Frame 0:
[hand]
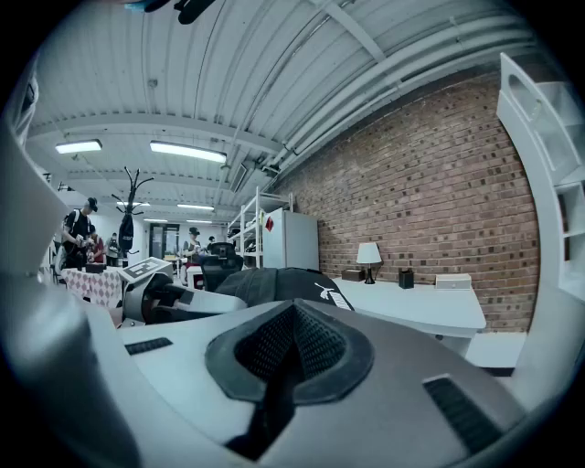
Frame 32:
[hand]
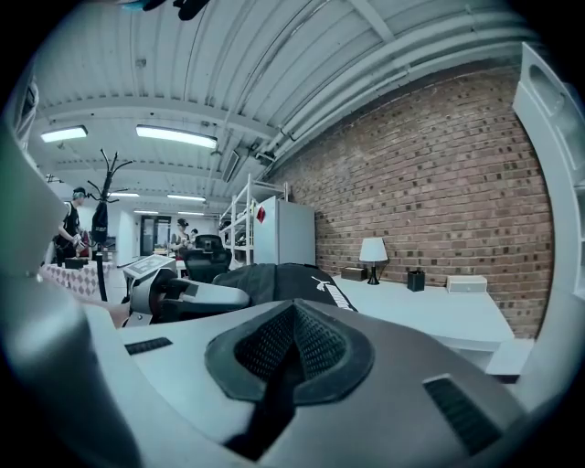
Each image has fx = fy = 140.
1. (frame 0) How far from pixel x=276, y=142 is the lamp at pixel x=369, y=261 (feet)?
The real-world distance between the lamp at pixel x=369, y=261 and pixel x=276, y=142 is approximately 7.7 ft.
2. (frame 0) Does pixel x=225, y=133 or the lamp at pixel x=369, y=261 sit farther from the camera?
Of pixel x=225, y=133 and the lamp at pixel x=369, y=261, the more remote from the camera is pixel x=225, y=133.
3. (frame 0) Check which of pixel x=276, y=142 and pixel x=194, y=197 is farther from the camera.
Measured from the camera, the farther of pixel x=276, y=142 and pixel x=194, y=197 is pixel x=194, y=197.
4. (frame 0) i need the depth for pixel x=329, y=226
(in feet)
Along the camera's viewing axis, pixel x=329, y=226 is 5.5 ft out.
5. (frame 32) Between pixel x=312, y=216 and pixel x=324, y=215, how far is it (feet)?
The Euclidean distance from pixel x=324, y=215 to pixel x=312, y=216 measures 0.5 ft.
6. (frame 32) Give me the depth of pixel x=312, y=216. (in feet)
The depth of pixel x=312, y=216 is 5.1 ft.
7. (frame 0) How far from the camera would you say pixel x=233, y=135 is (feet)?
Pixel x=233, y=135 is at a depth of 5.8 ft.
